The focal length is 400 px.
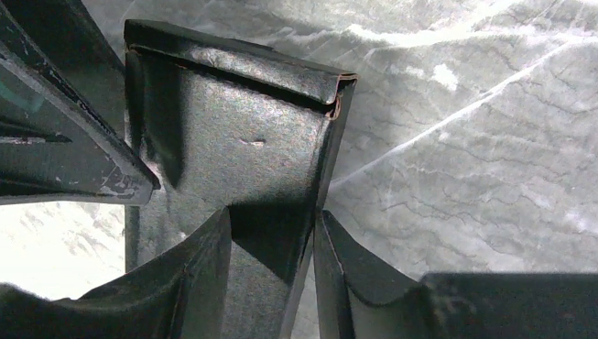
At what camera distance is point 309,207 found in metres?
0.130

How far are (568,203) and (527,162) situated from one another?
0.056ft

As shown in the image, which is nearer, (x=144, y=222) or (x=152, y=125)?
(x=152, y=125)

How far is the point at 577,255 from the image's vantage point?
0.125 m

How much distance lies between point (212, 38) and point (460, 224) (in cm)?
10.4

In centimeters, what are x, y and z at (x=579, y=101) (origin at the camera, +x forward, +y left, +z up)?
(11.1, -7.8, 1.9)

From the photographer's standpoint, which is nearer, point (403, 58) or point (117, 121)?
point (403, 58)

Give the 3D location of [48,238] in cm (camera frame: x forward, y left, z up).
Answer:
(25.4, 16.3, -4.5)

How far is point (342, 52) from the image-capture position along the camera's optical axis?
13.4 centimetres

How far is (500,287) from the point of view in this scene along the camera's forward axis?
0.034 m

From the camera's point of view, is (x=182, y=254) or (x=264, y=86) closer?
(x=182, y=254)

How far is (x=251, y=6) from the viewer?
14.2cm

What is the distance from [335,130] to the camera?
0.120 metres

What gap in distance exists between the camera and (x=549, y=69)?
0.111 m

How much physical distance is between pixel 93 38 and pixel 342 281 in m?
0.129

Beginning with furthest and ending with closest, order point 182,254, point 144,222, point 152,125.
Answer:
point 144,222 > point 152,125 > point 182,254

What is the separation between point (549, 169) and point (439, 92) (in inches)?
1.58

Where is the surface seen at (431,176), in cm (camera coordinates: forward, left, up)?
(13.6, -4.5, -0.2)

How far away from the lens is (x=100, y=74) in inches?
6.08

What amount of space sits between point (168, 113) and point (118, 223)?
106mm

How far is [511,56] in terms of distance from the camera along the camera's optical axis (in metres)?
0.114

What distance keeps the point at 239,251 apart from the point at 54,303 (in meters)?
0.109

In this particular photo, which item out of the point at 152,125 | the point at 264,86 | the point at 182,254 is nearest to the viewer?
the point at 182,254
